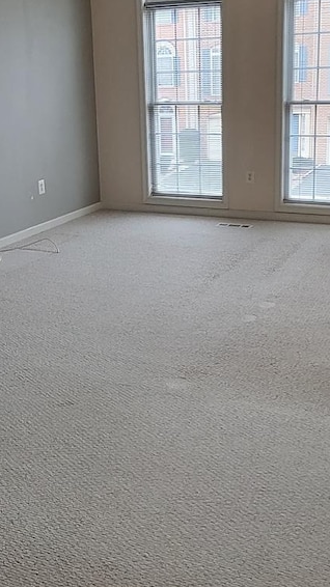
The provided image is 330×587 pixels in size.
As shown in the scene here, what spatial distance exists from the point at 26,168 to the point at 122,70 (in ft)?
4.72

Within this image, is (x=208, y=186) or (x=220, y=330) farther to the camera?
(x=208, y=186)

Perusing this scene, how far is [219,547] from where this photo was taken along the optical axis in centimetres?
190

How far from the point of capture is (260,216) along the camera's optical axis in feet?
19.2

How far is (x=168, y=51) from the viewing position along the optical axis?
5825 millimetres

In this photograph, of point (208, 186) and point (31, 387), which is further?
point (208, 186)

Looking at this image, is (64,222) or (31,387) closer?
(31,387)

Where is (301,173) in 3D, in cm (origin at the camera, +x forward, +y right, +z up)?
(564, 120, 106)

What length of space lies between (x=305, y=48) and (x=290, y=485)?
420cm

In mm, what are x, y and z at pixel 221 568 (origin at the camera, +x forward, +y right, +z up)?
(1821, 154, -737)

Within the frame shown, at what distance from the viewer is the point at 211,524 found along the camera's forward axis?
199 centimetres

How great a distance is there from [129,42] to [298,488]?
4.81 m

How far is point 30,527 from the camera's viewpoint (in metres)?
2.02

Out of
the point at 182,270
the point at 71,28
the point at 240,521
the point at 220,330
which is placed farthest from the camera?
the point at 71,28

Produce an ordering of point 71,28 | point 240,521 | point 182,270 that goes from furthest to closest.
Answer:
point 71,28
point 182,270
point 240,521

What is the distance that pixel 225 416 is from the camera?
102 inches

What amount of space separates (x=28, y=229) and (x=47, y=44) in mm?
1579

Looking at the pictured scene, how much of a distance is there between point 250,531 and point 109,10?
16.9 feet

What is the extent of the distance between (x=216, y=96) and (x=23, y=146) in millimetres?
1773

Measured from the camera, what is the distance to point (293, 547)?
1889 millimetres

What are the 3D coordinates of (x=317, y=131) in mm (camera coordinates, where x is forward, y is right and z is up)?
(5473, 1303, 1395)

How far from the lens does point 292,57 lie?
5.36 metres

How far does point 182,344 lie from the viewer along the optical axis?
10.6ft
